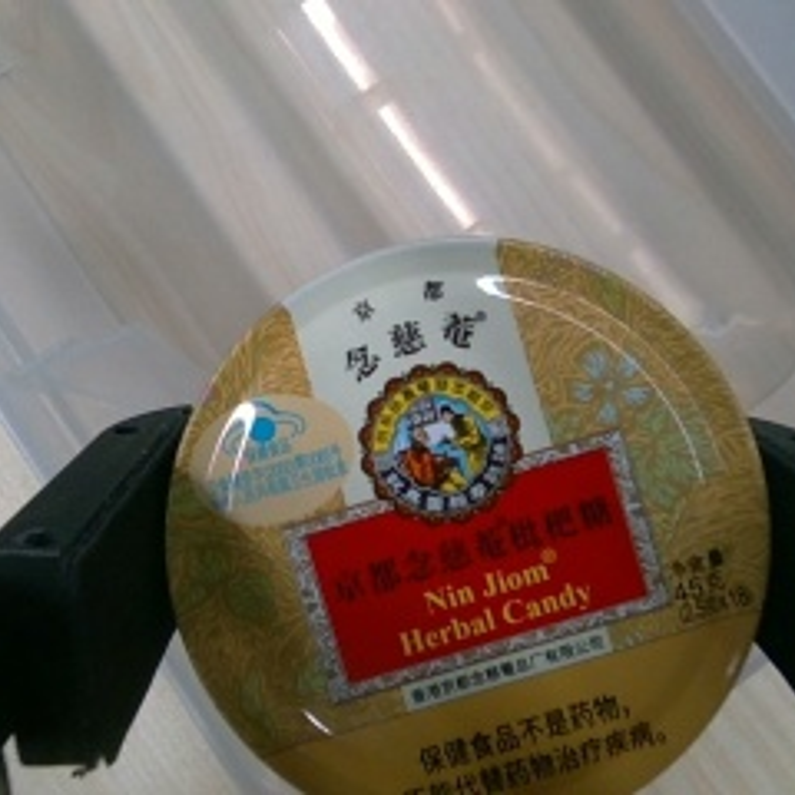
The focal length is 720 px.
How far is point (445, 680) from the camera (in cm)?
7.8
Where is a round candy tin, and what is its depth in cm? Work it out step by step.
Pixel: (465, 531)
Opposite edges: (170, 516), (766, 516)
Apparent span = 766 - 170 = 596 px
True span ≈ 6.6 cm
Distance from the camera = focal length * true span / apparent span = 720 * 6.6 / 596 = 8.0 cm
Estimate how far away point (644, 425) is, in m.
0.078
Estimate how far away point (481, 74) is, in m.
0.226
